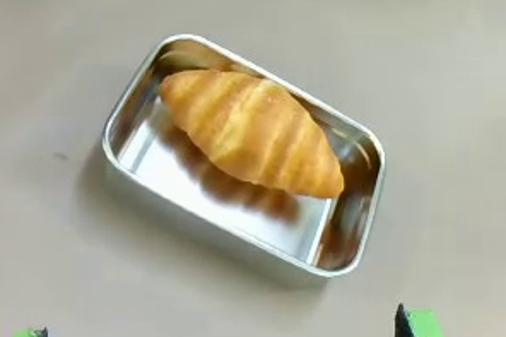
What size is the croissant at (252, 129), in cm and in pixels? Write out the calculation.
True span: about 11.8 cm
Endpoints: (167, 108), (330, 149)
Apparent span = sqrt((330 - 167)^2 + (149 - 108)^2) = 168 px
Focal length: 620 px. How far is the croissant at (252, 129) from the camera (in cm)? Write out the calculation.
Depth = focal length * true span / apparent span = 620 * 11.8 / 168 = 43.5 cm
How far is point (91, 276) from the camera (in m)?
0.39
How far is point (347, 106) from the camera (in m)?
0.53
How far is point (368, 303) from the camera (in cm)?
44.0
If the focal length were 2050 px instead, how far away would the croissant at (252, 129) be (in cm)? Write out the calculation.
Depth = focal length * true span / apparent span = 2050 * 11.8 / 168 = 144.0 cm
